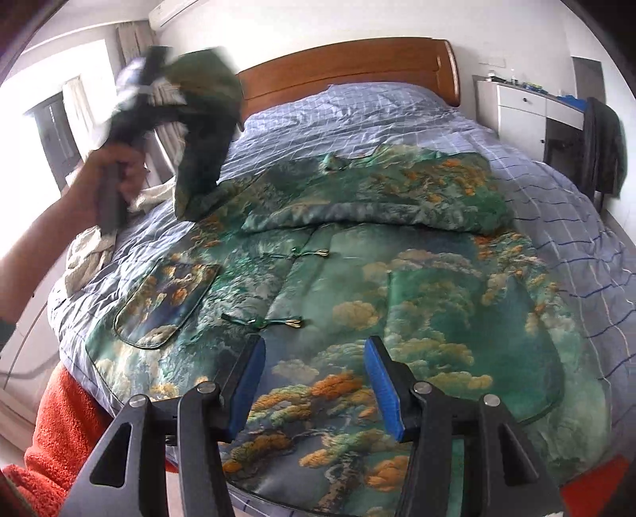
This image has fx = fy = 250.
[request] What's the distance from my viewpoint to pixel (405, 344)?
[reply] About 153 mm.
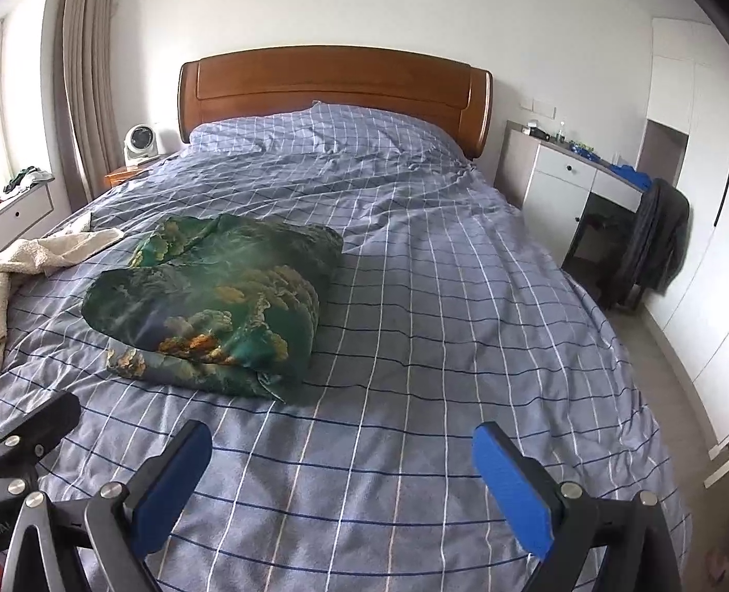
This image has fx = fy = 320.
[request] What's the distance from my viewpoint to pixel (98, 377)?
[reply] About 309 mm.
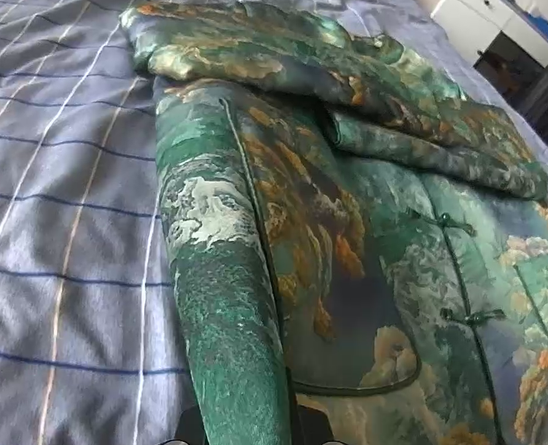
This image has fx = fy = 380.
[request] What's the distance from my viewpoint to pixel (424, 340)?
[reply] About 211 mm.
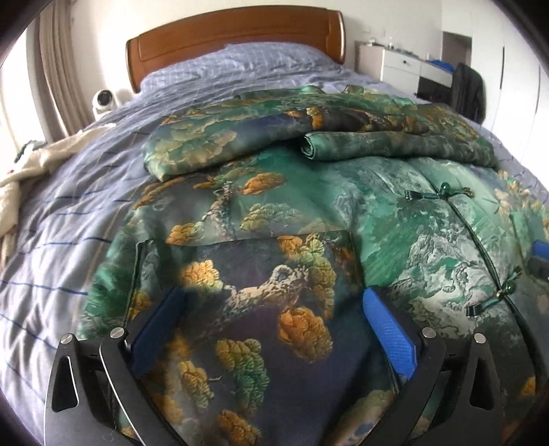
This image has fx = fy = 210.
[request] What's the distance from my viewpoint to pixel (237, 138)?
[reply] About 168 mm.
